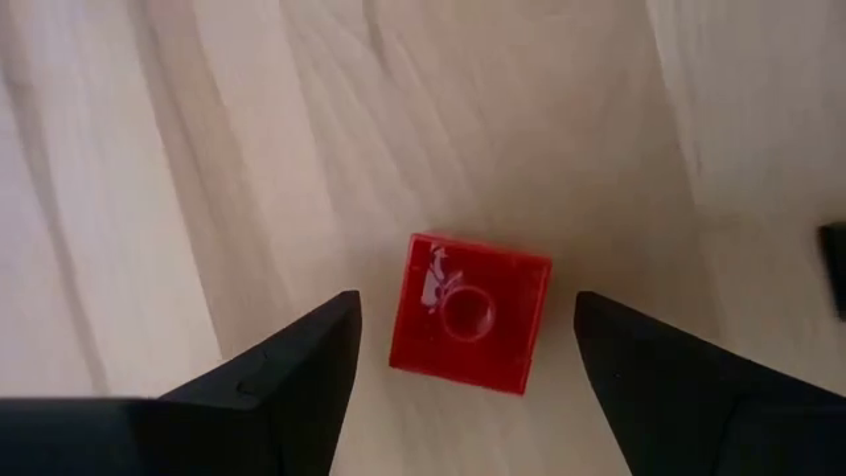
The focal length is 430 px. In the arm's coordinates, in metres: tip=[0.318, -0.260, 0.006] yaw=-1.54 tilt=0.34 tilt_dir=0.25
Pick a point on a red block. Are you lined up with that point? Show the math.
Red block: pixel (471, 315)
Going straight down, the gripper lands at: (466, 317)
Offset right in the picture ~ 0.001 m
Offset up in the picture ~ 0.003 m
Picture right, in the arm's axes = (cos(yaw), sin(yaw)) = (cos(-1.54), sin(-1.54)) = (0.031, -1.000)
Picture up, in the arm's axes = (-sin(yaw), cos(yaw)) = (1.000, 0.031)
Move = offset right * picture right + offset up * picture up = 0.001 * (0.031, -1.000) + 0.003 * (1.000, 0.031) = (0.003, -0.001) m
Target = tip + move = (0.318, -0.260) + (0.003, -0.001) = (0.321, -0.261) m
Distance to move = sqrt(0.003**2 + (-0.001)**2) = 0.003 m
Lined up (within 0.02 m)? 0.003 < 0.02, so yes
